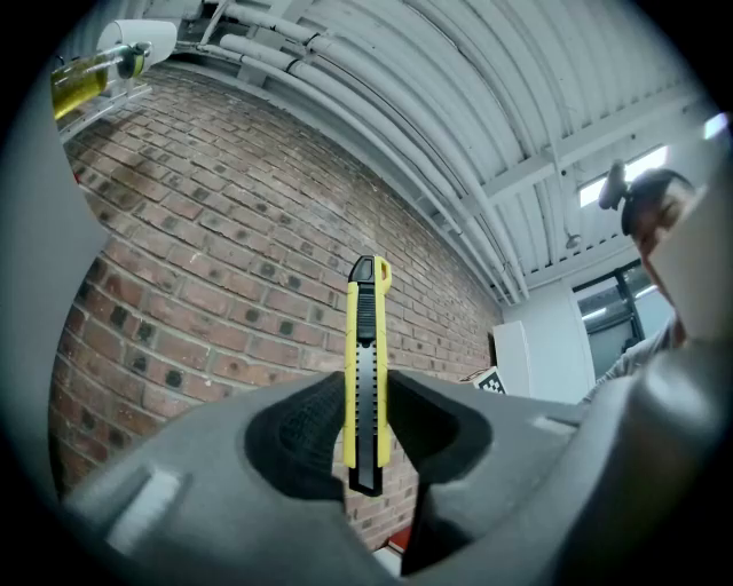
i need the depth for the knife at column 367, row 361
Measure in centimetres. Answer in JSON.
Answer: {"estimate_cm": 11.7}
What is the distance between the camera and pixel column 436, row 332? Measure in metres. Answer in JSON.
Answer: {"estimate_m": 0.816}
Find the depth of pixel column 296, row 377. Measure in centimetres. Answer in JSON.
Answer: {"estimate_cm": 36.7}
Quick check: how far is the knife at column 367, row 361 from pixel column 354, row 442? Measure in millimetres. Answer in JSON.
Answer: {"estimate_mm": 61}
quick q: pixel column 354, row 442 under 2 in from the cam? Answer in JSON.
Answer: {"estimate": false}
